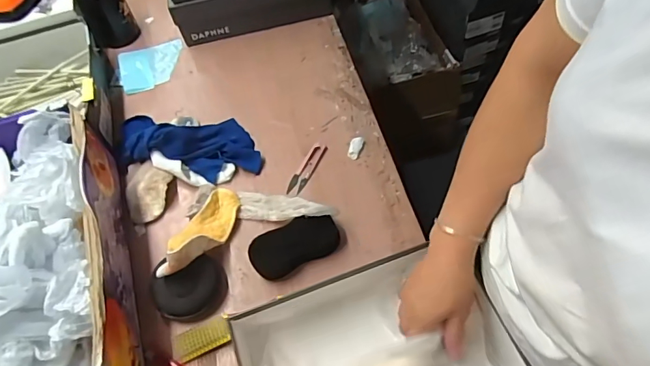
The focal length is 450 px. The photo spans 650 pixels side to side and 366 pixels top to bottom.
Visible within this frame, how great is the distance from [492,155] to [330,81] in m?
0.41

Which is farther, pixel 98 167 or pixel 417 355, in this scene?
pixel 98 167

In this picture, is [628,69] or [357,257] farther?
[357,257]

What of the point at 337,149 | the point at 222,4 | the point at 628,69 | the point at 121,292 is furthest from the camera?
the point at 222,4

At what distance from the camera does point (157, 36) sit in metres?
0.96

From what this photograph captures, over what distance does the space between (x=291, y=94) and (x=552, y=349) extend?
22.52 inches

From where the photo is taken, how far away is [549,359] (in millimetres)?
398

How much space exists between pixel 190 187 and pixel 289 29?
377 millimetres

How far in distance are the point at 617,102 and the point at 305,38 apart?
69.0 centimetres

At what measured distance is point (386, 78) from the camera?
116.9cm

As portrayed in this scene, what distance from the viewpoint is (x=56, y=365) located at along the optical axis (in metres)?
0.53

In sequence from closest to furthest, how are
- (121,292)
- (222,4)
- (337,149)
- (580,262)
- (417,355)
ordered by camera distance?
(580,262)
(417,355)
(121,292)
(337,149)
(222,4)

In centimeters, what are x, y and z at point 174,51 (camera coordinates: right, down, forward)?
(-29.3, -25.6, 87.8)

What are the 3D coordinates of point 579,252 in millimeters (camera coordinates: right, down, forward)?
(171, 47, 303)

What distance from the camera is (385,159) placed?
718mm

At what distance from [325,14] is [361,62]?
27.8 cm

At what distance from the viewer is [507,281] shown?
0.42m

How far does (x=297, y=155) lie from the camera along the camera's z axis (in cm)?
74.1

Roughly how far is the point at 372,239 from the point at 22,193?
0.46 meters

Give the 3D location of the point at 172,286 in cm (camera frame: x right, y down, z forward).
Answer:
(-20.1, 13.7, 59.7)

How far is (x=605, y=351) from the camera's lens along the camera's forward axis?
0.933 feet

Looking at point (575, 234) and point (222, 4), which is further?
point (222, 4)

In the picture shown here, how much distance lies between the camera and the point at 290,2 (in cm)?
84.4
